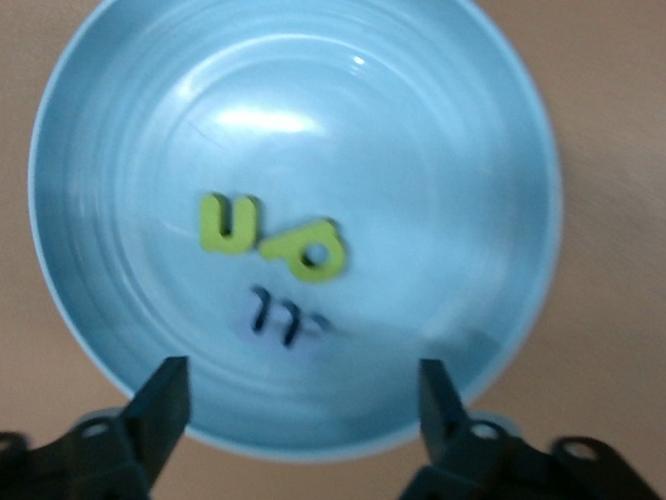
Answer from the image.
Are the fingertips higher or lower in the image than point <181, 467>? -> Higher.
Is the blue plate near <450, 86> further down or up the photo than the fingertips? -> Up.
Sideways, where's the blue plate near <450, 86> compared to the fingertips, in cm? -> Right 5.4 cm.
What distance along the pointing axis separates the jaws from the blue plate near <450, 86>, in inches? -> 0.8 in.
